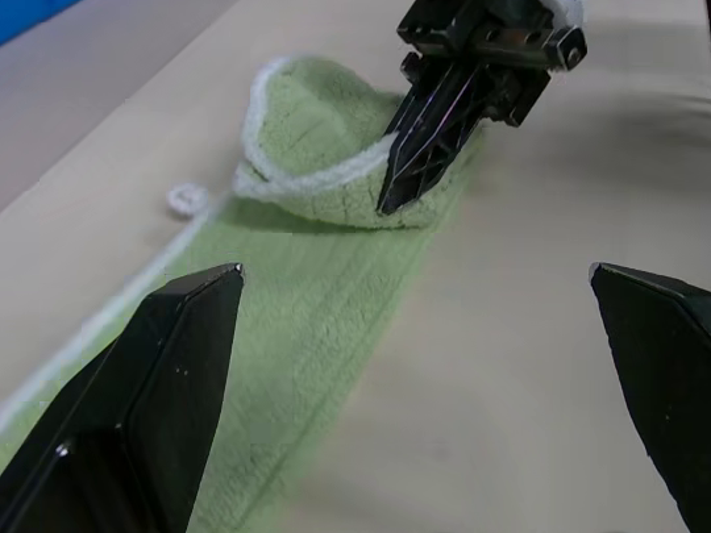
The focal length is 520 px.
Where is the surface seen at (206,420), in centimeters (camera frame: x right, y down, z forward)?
(-2.3, 2.4, 8.2)

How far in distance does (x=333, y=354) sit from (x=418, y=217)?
0.078 m

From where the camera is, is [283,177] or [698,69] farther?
[698,69]

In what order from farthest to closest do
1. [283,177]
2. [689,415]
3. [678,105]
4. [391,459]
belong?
[678,105] > [283,177] > [391,459] > [689,415]

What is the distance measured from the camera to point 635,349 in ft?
0.287

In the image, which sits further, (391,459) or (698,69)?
(698,69)

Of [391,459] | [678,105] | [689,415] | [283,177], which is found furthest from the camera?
[678,105]

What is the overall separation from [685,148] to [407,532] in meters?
0.257

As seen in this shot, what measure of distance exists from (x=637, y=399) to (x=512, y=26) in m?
0.172

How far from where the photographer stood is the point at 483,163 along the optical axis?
284mm

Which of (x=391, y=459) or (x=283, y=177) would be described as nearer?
(x=391, y=459)

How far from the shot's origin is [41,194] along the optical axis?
310mm

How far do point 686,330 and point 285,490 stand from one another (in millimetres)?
152

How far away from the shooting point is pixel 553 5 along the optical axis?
20.5 cm

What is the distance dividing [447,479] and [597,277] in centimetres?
11.2

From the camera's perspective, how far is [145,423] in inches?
2.48

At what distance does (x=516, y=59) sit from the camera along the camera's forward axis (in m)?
0.205

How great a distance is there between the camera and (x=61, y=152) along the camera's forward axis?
0.337 metres

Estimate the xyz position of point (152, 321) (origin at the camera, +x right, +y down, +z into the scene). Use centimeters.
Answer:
(-2.8, 0.8, 7.3)

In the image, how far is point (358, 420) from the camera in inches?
7.91

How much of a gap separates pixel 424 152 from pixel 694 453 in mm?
178

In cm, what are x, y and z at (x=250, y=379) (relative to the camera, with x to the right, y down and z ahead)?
(-4.2, 4.6, 21.3)

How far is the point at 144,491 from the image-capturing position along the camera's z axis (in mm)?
65
